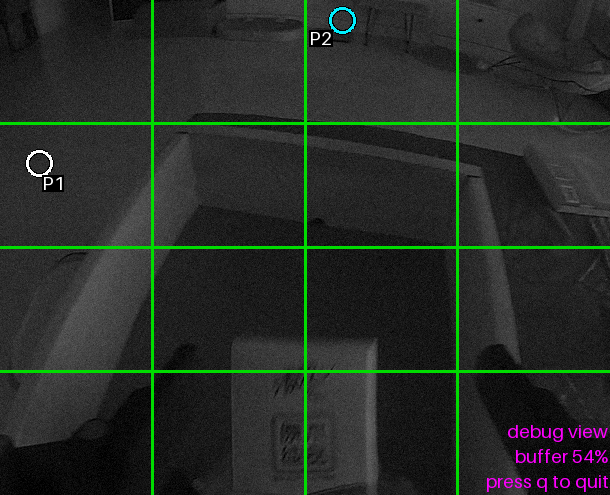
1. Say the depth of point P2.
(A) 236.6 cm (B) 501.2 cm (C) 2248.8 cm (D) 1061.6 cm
A
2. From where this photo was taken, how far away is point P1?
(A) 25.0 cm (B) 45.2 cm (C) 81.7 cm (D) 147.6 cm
D
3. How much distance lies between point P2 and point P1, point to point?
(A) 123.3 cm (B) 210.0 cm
B
